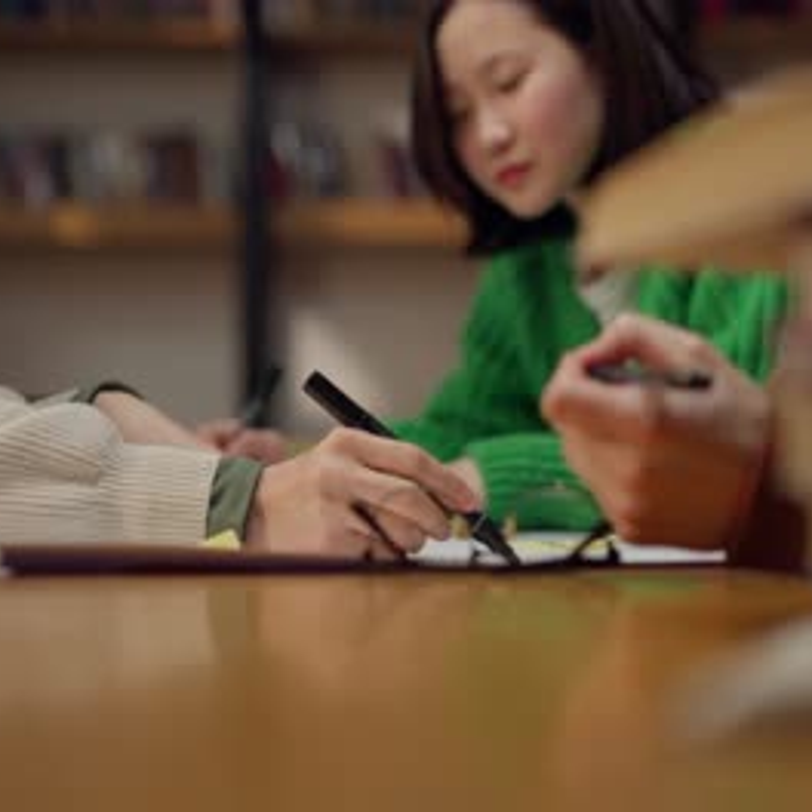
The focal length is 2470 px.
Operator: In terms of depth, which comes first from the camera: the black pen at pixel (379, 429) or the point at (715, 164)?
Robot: The point at (715, 164)
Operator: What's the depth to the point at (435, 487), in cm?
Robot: About 112.3 centimeters
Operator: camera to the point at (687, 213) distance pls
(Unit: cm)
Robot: About 77.0 centimeters
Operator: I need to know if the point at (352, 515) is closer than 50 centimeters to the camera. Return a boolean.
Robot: False
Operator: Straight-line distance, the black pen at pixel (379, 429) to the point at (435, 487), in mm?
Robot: About 71 millimeters
